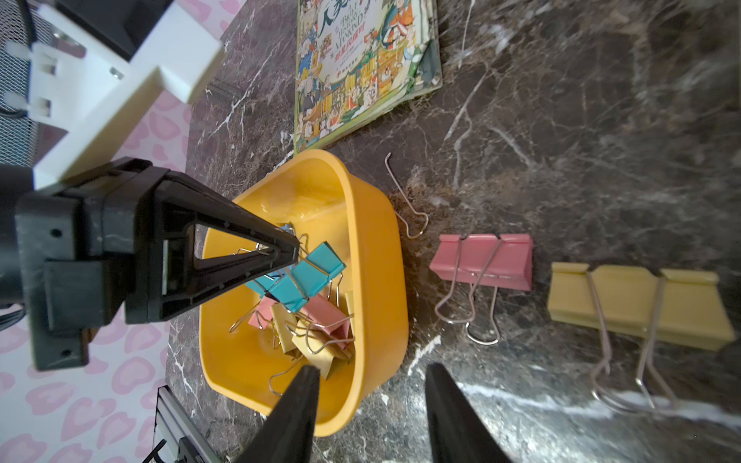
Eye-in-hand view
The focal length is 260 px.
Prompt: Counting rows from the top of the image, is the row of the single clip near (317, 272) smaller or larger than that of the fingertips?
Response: The row number is smaller for the single clip near (317, 272).

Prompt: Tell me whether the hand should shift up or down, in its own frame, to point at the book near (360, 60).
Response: Move up.

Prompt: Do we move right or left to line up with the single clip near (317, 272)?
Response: Hmm, left.

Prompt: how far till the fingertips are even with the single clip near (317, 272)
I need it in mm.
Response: 106mm in the pointing direction.

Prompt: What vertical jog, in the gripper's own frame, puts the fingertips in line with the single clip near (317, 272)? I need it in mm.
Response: It's 29mm down.

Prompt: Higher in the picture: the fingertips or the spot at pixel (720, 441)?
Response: The fingertips are higher in the picture.

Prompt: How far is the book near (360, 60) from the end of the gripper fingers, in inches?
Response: 9.6in from the fingertips.

